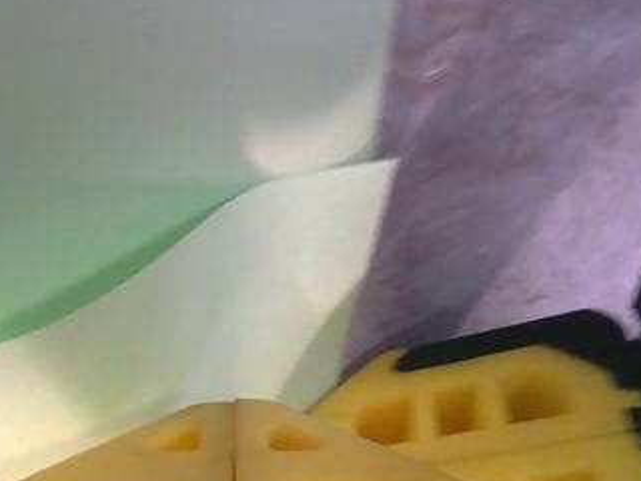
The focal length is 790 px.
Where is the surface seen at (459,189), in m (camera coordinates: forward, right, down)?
(0.159, 0.027, -0.010)

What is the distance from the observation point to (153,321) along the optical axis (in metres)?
0.107

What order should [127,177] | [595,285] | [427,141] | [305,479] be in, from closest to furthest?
[305,479] → [127,177] → [427,141] → [595,285]

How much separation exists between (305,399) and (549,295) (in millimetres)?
98

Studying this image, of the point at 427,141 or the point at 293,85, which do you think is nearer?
the point at 293,85

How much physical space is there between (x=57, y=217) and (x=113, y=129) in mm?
12

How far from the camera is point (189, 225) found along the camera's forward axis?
0.106 metres

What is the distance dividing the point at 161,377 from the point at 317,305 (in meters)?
0.032

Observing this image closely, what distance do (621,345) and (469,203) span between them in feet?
0.132

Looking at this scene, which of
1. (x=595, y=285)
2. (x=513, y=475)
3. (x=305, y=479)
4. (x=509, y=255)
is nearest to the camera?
(x=305, y=479)

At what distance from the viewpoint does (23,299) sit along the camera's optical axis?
9.0 centimetres

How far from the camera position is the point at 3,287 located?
87mm

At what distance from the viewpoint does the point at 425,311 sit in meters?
0.167

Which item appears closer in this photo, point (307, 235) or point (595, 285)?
point (307, 235)

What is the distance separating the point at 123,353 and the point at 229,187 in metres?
0.027

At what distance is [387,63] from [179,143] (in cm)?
4.3

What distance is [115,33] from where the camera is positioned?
8.6 cm

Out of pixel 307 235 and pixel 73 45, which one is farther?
pixel 307 235

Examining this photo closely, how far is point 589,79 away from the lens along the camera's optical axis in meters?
0.188

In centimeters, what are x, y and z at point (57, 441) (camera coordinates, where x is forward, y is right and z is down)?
(10.2, -3.4, 2.6)

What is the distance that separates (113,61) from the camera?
0.285 feet

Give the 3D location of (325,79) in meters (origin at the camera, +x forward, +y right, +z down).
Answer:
(0.117, 0.001, -0.024)

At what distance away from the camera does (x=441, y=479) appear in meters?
0.075
